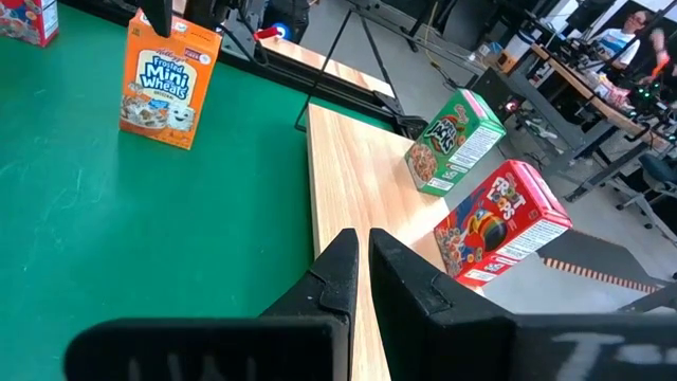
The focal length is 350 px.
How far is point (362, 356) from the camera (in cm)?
26.1
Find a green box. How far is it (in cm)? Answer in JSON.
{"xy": [455, 143], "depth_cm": 40.9}
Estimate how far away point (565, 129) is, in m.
2.87
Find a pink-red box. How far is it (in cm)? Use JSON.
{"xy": [502, 223], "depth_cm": 32.6}
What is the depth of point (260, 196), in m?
0.38
